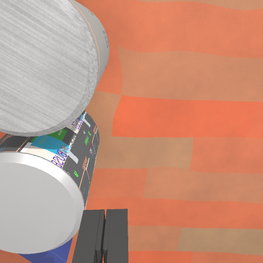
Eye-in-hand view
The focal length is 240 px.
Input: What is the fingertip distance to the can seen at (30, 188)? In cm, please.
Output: 5.2cm
